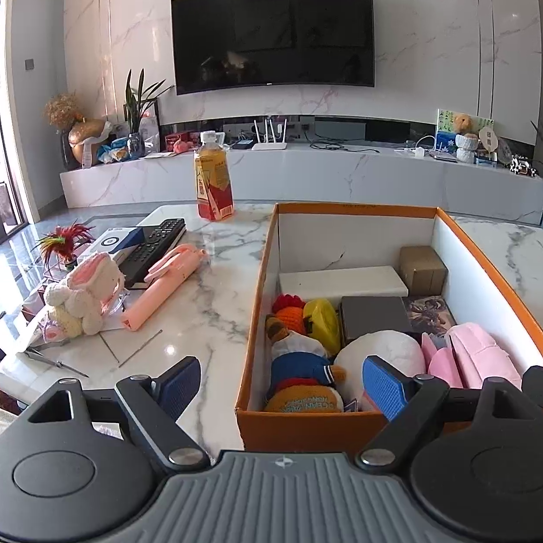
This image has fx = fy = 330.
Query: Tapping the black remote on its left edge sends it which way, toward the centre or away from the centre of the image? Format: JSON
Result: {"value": "toward the centre"}
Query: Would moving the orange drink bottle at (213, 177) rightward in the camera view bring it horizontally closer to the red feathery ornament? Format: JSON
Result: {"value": "no"}
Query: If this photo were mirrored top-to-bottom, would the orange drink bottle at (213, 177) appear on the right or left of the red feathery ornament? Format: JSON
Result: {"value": "right"}
